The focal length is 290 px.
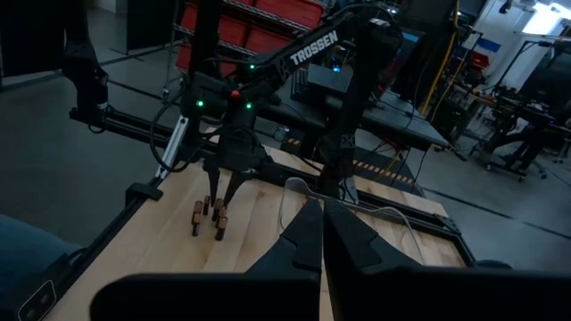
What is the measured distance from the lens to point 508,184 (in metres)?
4.03

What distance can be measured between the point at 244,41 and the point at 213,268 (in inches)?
92.02

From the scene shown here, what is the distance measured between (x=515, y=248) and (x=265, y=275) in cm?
343.0

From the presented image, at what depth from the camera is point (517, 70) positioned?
14.129 feet

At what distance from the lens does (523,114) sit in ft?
12.39

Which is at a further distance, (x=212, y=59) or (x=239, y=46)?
(x=239, y=46)

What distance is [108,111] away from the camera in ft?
2.31

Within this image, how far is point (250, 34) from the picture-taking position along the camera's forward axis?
2.43 m

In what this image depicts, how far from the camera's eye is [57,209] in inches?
57.24

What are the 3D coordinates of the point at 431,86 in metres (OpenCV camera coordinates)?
(0.590, -0.309, 1.179)

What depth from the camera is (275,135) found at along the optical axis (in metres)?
2.71

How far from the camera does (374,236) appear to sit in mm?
75

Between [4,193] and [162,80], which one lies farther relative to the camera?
[162,80]

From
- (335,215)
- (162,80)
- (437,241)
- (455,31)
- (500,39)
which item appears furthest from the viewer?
(500,39)

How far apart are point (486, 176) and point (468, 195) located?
102.1 cm

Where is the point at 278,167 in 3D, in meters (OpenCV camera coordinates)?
(-0.021, 0.014, 0.747)

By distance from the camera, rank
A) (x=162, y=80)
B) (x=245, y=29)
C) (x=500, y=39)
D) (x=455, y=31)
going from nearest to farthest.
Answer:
(x=455, y=31)
(x=245, y=29)
(x=162, y=80)
(x=500, y=39)

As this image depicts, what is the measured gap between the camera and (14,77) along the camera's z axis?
2.29m

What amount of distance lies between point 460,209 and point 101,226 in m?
3.11

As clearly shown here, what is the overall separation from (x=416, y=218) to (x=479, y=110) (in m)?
4.80

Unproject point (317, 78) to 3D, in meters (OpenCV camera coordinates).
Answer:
(0.112, -0.306, 1.073)

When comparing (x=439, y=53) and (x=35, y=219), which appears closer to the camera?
(x=439, y=53)

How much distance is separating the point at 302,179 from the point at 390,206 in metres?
0.25
